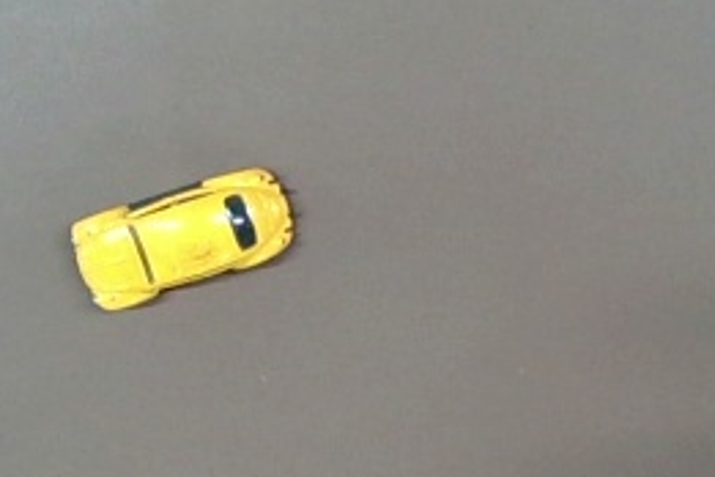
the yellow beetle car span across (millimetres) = 44
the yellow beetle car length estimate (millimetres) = 107
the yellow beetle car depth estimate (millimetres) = 497
